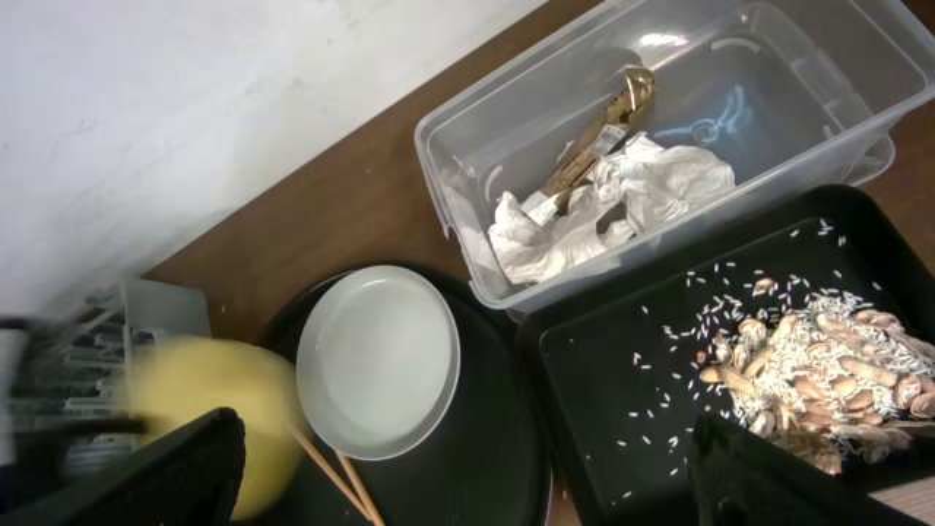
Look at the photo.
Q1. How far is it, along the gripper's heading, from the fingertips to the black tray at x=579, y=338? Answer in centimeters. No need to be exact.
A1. 27

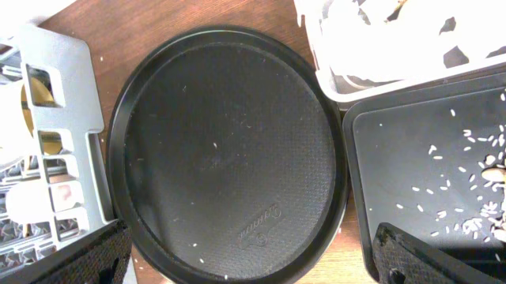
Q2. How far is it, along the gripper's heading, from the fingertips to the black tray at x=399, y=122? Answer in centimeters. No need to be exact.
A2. 18

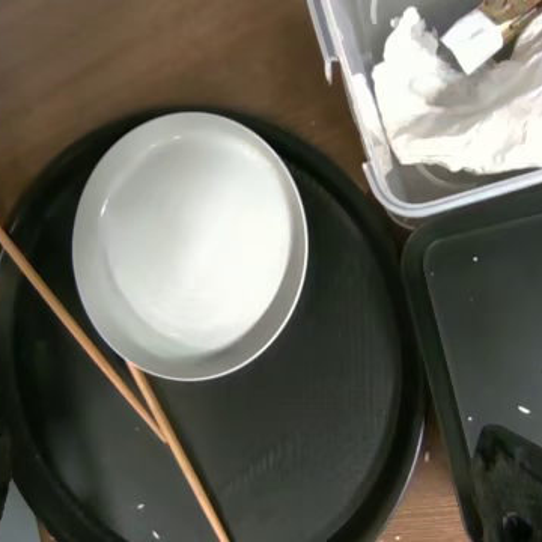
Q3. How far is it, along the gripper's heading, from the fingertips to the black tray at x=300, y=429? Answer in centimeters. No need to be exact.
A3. 18

